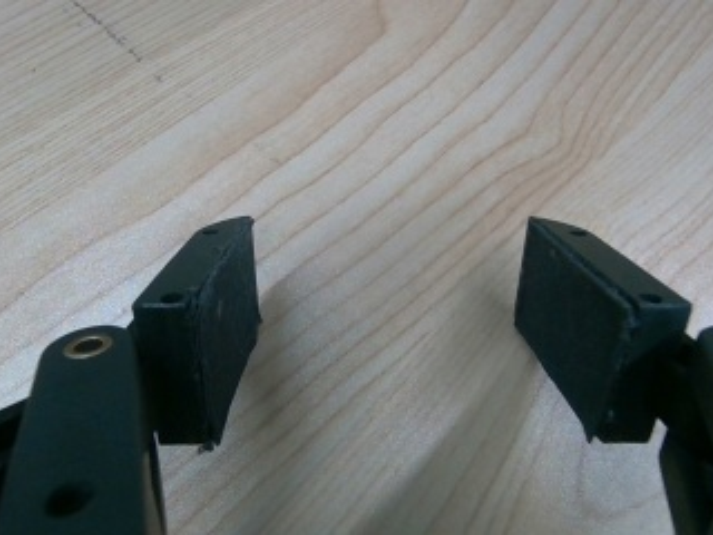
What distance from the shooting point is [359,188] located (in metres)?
0.121

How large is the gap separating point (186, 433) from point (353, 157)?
83 mm

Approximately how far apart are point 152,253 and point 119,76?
60 millimetres

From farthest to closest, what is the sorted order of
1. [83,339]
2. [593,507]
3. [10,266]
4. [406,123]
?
[406,123] → [10,266] → [593,507] → [83,339]

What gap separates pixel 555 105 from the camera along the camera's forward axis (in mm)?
134

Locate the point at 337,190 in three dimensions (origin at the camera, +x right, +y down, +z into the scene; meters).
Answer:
(-0.005, -0.019, 0.121)

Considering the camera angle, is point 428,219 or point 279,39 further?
point 279,39

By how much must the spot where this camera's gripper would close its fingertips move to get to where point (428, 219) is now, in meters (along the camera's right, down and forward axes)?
(0.007, -0.018, 0.005)

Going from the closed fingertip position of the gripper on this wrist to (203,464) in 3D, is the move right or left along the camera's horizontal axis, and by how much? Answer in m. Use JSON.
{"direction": "left", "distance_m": 0.040}

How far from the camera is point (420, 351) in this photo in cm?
10.3

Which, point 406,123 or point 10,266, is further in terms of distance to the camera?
point 406,123

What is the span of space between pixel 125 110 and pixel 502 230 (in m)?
0.105

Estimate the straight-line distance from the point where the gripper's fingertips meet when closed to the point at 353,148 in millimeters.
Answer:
42

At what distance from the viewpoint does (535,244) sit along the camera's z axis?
7.4 centimetres

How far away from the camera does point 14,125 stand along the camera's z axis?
0.422 feet

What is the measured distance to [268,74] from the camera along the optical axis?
0.452ft

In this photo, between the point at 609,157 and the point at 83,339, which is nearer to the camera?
the point at 83,339

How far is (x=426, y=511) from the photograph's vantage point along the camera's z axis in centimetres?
8.9

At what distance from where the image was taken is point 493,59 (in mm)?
142

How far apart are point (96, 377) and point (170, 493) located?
0.156 feet

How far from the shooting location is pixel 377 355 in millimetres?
102

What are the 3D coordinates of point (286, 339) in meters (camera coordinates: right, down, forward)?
(-0.015, 0.016, 0.104)

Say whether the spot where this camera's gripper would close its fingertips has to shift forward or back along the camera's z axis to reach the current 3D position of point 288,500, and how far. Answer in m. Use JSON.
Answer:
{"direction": "back", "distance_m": 0.023}

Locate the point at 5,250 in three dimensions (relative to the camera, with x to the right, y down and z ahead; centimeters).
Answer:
(-8.2, -0.4, 11.2)

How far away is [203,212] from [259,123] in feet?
0.100

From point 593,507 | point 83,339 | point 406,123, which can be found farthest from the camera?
point 406,123

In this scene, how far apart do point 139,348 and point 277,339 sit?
0.045 metres
